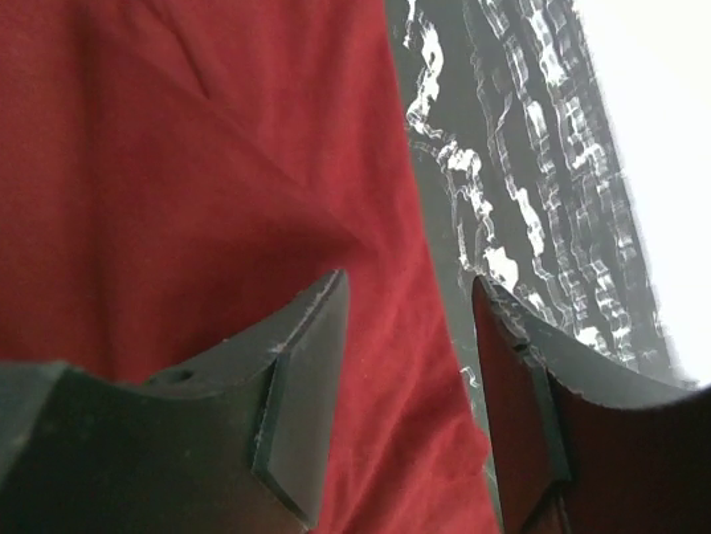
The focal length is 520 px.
Input: Report fingertip-to-maroon cloth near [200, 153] range. (in cm) Just the number.
Output: 9.4
